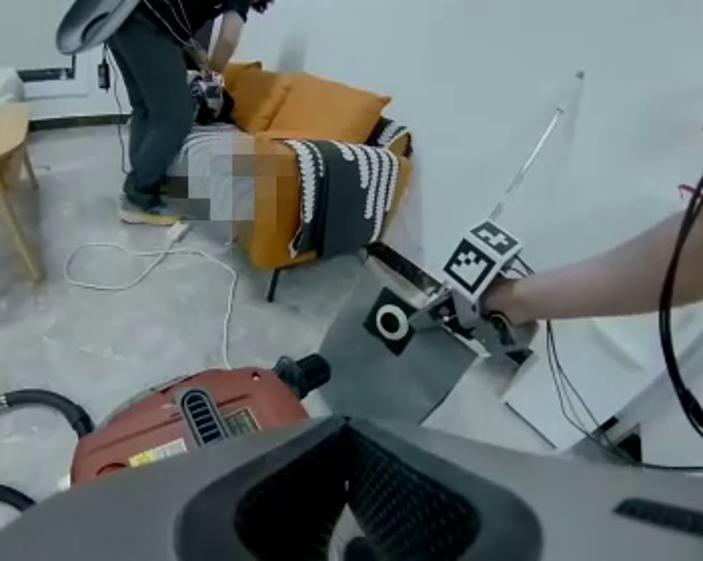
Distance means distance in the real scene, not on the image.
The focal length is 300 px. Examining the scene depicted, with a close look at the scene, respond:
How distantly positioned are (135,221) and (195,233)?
0.954 feet

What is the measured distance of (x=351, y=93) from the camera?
1110mm

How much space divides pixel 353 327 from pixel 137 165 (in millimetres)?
1190

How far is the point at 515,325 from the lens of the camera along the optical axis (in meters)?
0.370

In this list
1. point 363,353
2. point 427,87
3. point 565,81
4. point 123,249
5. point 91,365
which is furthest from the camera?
point 427,87

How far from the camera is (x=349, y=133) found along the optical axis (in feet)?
3.664

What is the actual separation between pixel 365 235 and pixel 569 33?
1058 millimetres

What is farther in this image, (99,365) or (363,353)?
(99,365)

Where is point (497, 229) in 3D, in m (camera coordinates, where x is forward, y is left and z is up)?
(0.370, -0.189, 0.065)

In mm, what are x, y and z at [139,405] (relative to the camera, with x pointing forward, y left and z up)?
(280, 233, -141)

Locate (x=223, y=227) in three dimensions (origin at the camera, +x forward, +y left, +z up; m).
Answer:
(0.961, 0.430, 0.178)

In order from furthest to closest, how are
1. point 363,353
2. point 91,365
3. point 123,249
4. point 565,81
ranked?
point 123,249, point 565,81, point 91,365, point 363,353

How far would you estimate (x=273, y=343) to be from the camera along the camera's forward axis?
933 millimetres

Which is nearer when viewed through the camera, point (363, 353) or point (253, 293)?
point (363, 353)

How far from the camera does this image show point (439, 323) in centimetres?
42.8

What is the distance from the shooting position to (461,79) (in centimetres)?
104.0

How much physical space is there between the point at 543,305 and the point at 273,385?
338 millimetres

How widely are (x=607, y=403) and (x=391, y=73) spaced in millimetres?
1531

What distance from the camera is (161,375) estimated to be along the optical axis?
0.714m

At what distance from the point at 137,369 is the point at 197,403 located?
0.613 meters

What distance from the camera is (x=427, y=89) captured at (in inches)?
44.83

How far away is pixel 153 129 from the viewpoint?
1.022 meters

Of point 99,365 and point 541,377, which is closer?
point 99,365
